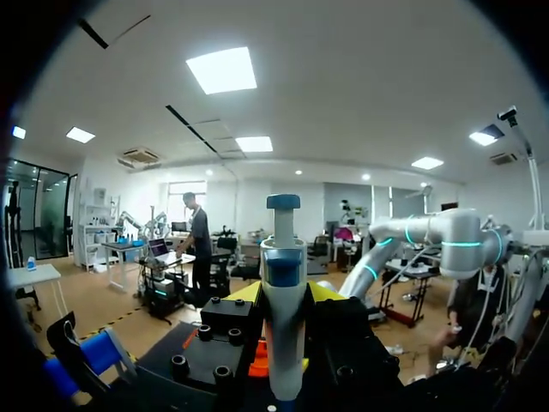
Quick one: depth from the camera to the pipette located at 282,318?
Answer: about 86 mm
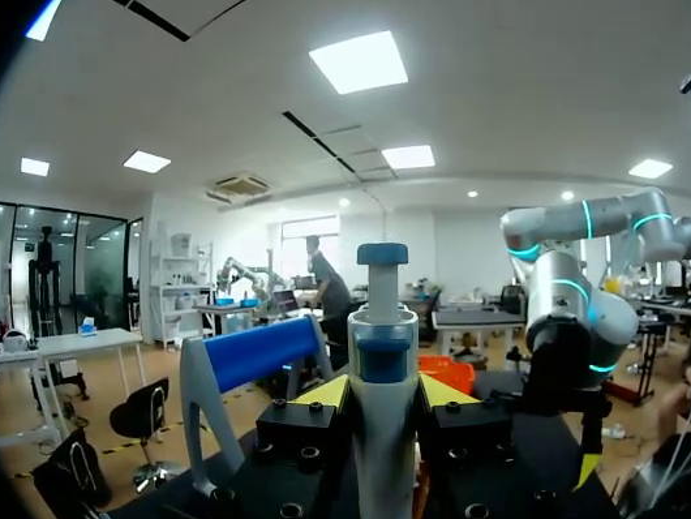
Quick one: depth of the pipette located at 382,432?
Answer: about 83 mm
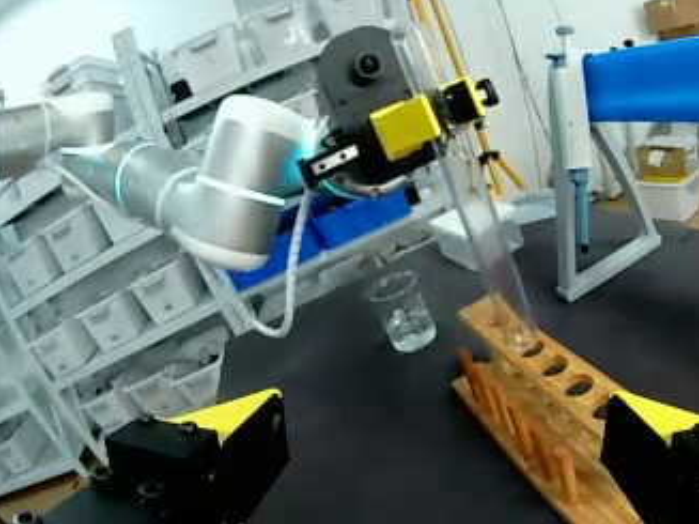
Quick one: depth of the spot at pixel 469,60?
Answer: about 2379 mm
